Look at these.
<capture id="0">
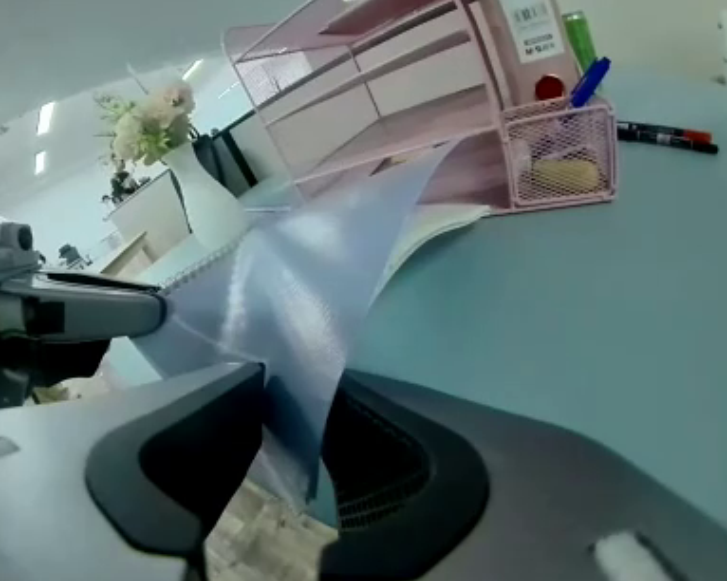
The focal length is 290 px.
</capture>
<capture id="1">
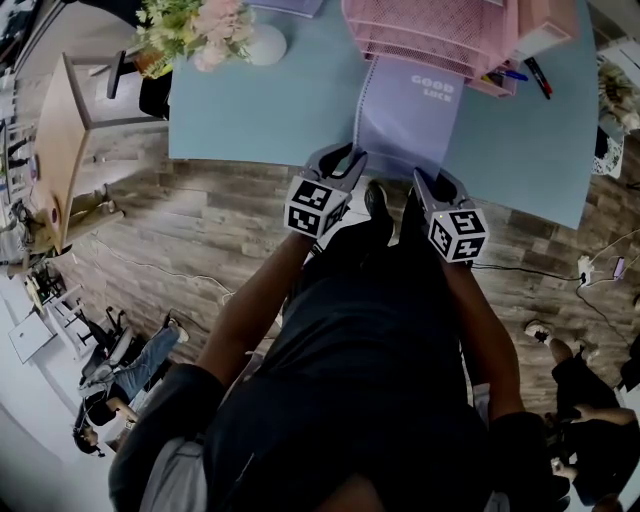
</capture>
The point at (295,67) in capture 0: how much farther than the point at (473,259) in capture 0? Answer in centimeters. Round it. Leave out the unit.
7
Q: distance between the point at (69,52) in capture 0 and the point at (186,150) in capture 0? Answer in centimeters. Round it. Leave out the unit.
283
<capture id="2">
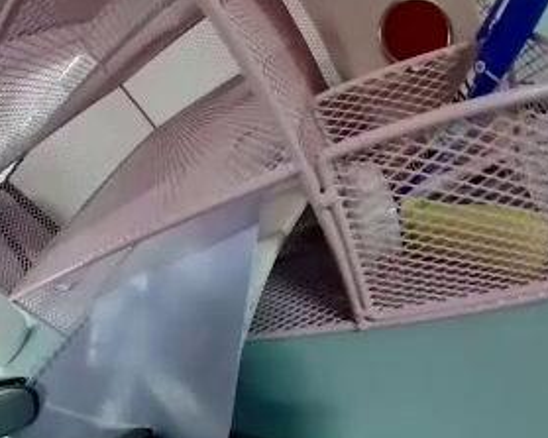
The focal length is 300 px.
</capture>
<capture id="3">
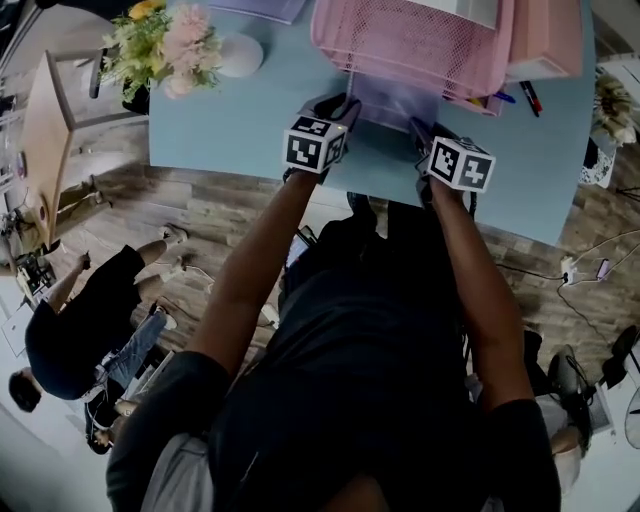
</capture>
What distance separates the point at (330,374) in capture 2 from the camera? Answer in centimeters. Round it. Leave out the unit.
12
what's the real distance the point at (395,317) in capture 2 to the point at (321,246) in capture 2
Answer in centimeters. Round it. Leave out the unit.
7
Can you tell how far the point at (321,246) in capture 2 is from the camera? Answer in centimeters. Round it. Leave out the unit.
18
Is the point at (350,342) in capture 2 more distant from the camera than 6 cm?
yes
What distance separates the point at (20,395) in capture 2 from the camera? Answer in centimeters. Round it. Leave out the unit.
11
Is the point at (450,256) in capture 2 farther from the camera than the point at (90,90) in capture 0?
no
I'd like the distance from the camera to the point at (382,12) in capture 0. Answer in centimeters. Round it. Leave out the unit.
29
